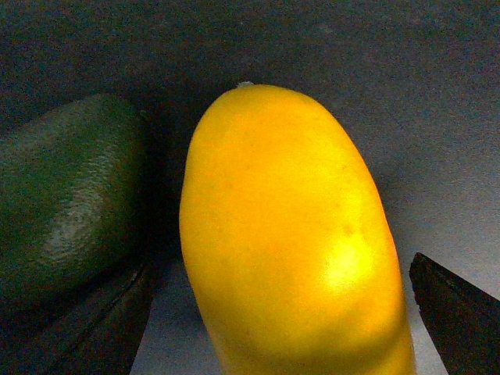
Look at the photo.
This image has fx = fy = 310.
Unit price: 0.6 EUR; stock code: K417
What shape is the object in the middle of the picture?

It is long with a rounded end, like a stretched oval.

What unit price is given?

The unit price is 0.6 EUR.

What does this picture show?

A smooth, shiny yellow object lies on a dark surface between two black gripper fingers, with a dark green rounded object to its left.

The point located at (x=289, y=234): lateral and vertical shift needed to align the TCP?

0.1 cm to the right and 2.8 cm up.

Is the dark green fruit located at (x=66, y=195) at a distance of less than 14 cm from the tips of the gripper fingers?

Yes.

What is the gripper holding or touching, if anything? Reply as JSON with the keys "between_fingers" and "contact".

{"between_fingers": "smooth yellow object", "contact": "unclear"}

